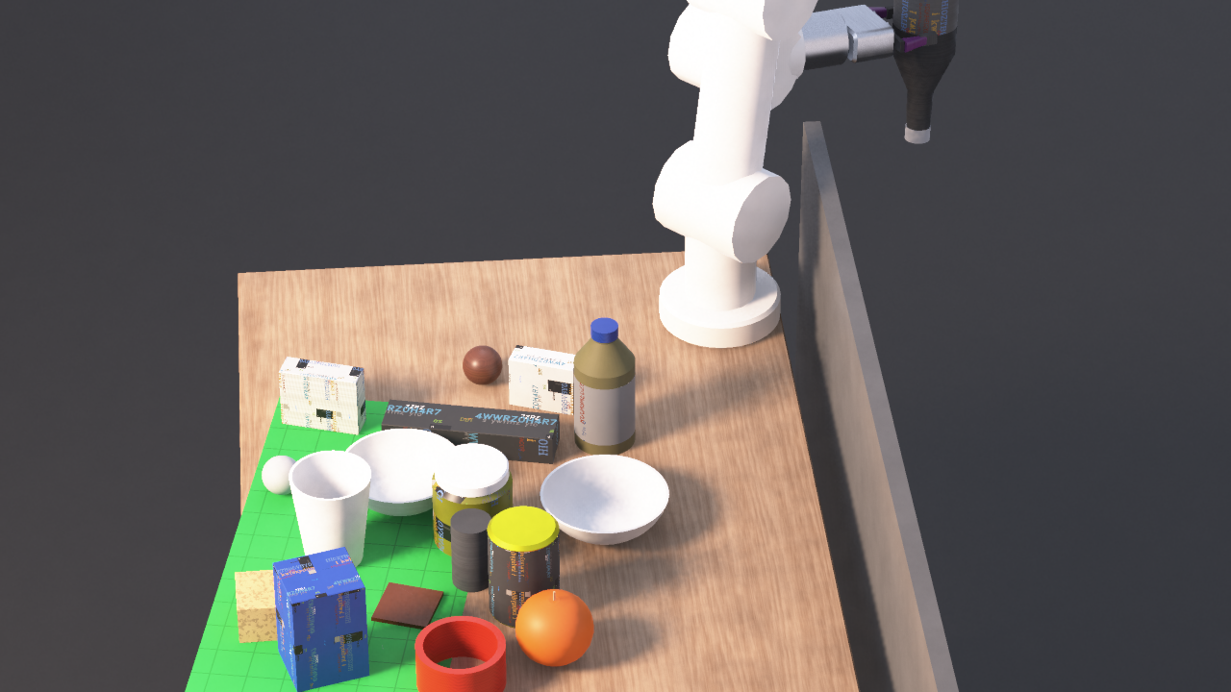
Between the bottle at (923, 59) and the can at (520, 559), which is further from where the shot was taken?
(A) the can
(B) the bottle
(B)
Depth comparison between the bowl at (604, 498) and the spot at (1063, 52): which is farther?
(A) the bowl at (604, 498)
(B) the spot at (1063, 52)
(B)
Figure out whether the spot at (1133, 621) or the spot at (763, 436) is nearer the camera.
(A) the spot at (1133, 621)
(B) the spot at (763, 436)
(B)
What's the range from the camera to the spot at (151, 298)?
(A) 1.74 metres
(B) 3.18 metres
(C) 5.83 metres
(C)
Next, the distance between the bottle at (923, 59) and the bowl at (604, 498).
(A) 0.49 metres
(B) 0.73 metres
(B)
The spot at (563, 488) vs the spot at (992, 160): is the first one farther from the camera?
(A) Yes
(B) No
(B)
